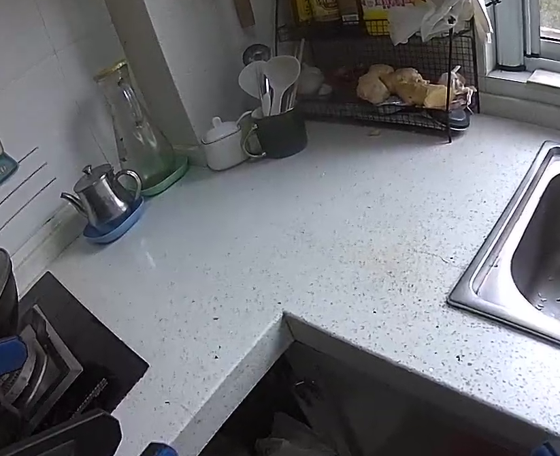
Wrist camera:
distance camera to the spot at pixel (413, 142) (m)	0.594
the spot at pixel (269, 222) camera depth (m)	0.538
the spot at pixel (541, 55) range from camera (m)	0.568
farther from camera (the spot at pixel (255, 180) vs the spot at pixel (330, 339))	spot at pixel (255, 180)
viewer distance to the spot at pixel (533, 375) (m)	0.247
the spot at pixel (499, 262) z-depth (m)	0.340
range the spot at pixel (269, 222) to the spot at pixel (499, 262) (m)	0.294
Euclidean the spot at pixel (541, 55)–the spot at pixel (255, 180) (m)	0.537
